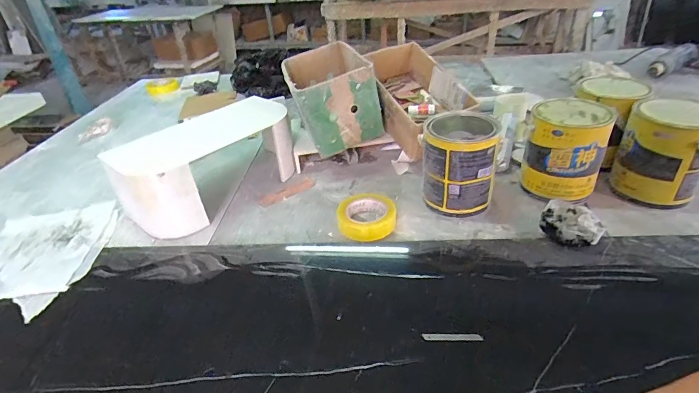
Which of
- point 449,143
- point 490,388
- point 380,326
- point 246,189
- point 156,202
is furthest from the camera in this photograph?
point 246,189

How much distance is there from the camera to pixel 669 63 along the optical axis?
1.335m

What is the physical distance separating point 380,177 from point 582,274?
1.509 feet

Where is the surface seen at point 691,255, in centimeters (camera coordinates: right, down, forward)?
(55.8, 9.6, 63.9)

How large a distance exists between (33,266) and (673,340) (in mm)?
1049

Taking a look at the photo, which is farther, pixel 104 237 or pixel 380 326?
pixel 104 237

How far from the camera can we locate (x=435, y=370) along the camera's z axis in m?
0.515

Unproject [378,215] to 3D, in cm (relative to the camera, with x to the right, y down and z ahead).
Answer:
(5.9, 3.9, 81.2)

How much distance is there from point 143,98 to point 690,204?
1.650m

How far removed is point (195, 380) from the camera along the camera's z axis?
20.80 inches

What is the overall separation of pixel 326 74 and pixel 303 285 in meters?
0.594

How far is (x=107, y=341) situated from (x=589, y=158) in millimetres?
880

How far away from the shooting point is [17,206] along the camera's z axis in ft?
2.947

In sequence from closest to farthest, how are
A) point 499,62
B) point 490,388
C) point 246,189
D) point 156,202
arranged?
point 490,388 → point 156,202 → point 246,189 → point 499,62

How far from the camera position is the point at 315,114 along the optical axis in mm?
820

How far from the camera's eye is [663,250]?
0.653 m

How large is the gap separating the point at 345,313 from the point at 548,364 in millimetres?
281

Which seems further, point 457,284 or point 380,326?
point 457,284

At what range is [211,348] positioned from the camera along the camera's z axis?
0.570 metres

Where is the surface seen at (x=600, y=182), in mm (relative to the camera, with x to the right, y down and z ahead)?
(574, -32, 897)

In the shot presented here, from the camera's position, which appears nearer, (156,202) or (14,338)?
(14,338)

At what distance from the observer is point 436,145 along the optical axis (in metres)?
0.715

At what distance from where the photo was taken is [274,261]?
0.698 meters
